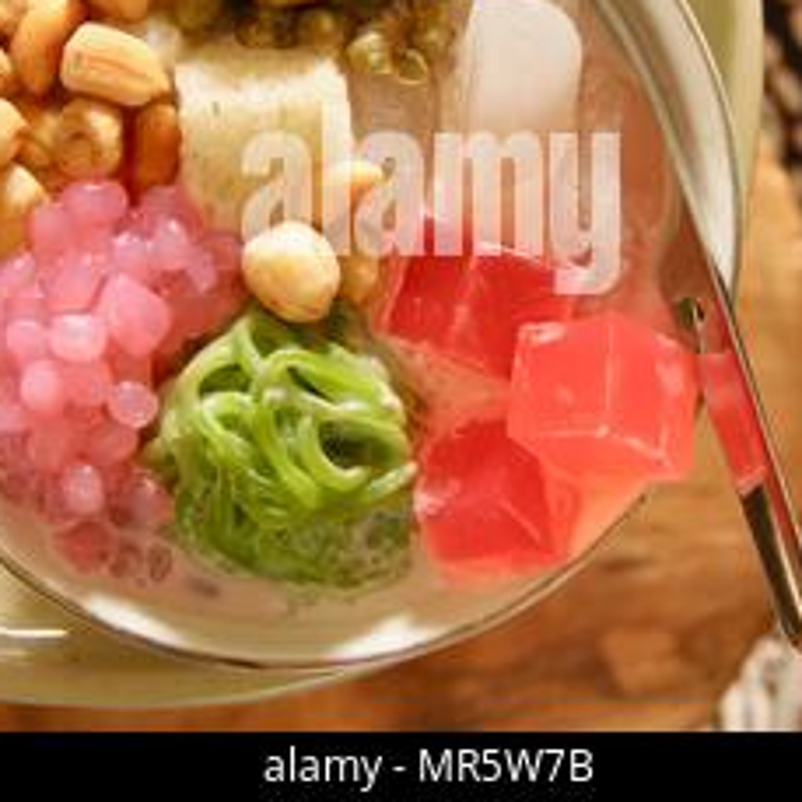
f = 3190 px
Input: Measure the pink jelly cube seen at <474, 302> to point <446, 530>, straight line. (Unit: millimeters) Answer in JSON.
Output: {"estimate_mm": 33}
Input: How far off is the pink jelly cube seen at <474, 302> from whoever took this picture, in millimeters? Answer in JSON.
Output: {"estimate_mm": 456}
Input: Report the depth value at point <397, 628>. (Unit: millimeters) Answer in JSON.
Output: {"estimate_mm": 471}
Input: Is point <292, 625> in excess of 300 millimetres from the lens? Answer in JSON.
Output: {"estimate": true}
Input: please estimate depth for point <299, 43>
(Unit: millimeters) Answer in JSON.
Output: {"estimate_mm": 462}
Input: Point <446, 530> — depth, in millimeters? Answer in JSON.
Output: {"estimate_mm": 459}
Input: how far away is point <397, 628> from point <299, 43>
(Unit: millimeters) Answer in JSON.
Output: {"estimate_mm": 87}
